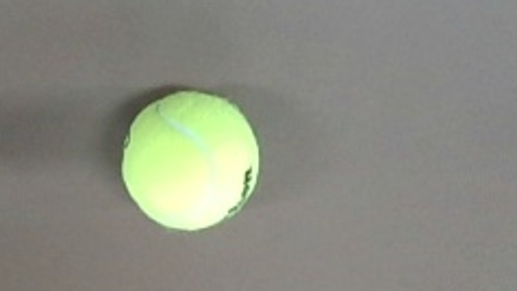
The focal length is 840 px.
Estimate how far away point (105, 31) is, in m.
0.428
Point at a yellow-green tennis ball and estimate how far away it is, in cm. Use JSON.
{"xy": [190, 163], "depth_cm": 38.9}
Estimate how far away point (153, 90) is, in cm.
43.7
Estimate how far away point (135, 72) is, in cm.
43.4
